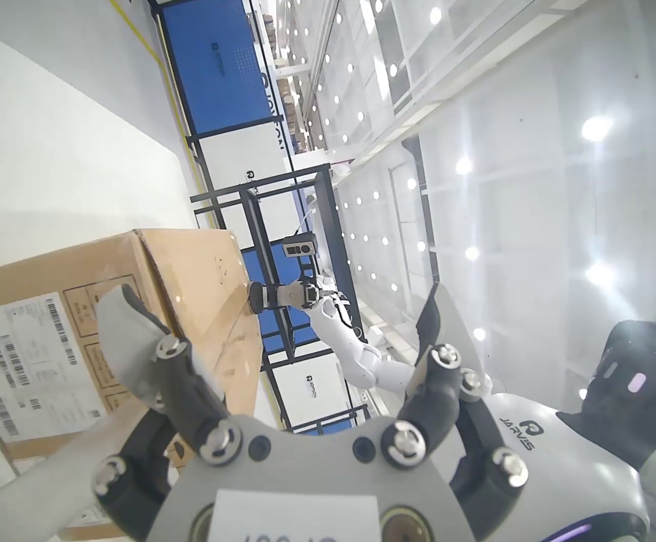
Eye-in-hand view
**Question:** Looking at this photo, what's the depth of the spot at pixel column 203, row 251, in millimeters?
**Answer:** I'd say 262 mm.

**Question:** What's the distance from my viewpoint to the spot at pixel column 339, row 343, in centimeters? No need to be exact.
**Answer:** About 62 cm from the camera.

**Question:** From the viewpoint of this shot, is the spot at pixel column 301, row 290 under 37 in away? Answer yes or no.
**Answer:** Yes

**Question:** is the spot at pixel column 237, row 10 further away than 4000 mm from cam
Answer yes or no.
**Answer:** No

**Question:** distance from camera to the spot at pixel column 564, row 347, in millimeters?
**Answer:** 3409 mm from the camera.

